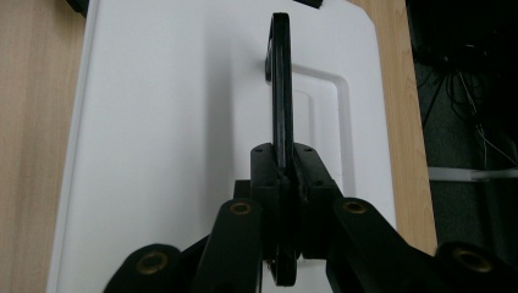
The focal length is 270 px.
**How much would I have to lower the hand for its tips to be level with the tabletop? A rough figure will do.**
19 centimeters

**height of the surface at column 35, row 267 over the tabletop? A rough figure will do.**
0 centimeters

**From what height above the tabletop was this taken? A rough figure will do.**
29 centimeters

